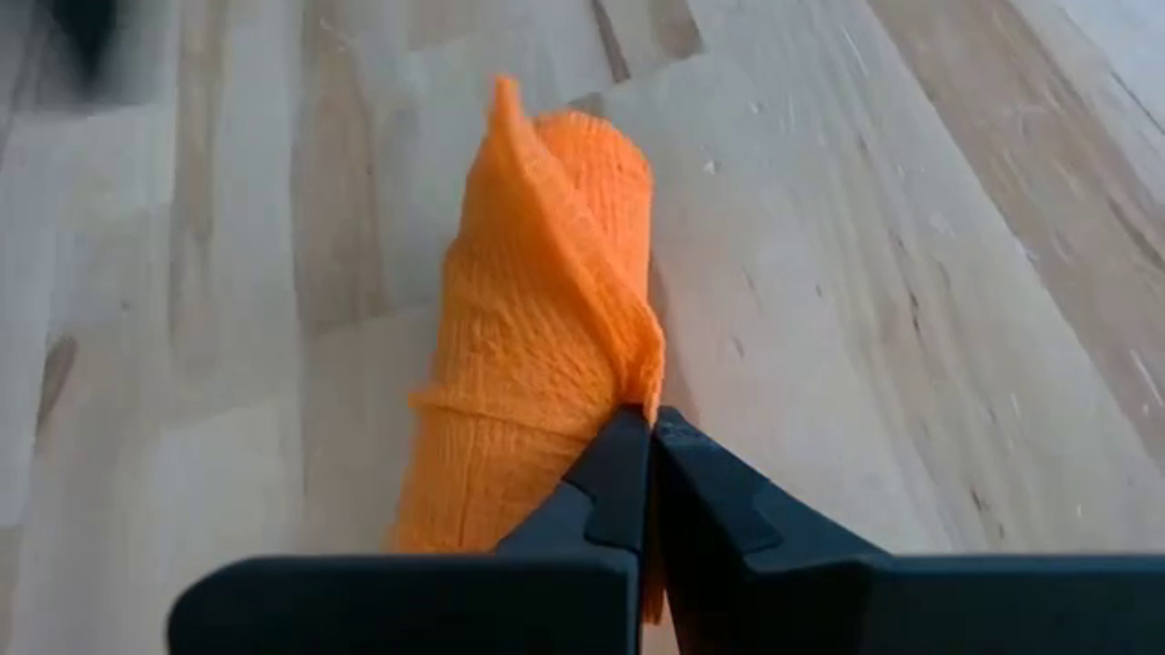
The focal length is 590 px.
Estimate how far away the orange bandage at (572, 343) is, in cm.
11.6
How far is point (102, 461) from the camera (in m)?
0.16
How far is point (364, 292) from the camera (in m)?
0.16
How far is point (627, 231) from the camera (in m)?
0.13
